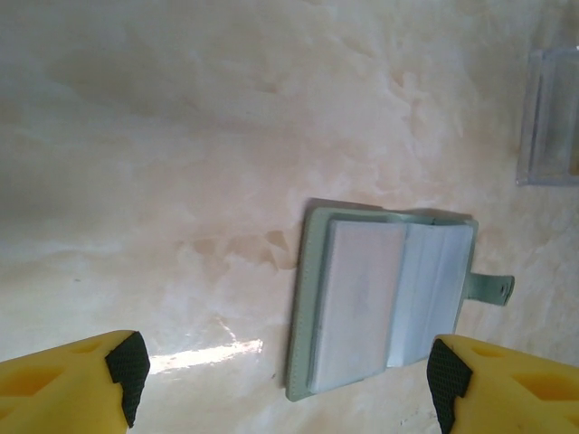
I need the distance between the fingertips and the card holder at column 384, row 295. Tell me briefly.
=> It measures 13.3 cm.
